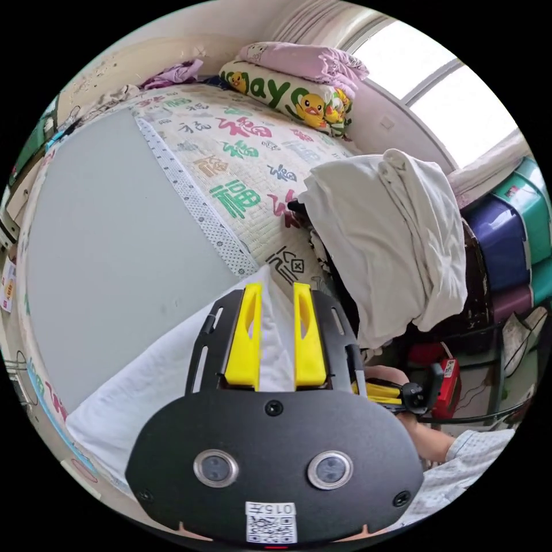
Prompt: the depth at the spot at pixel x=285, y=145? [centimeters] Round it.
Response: 63

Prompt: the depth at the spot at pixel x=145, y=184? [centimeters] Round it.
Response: 31

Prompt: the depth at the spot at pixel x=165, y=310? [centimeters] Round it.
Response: 26

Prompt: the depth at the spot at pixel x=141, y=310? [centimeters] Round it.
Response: 24

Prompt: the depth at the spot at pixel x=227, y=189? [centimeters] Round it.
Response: 42

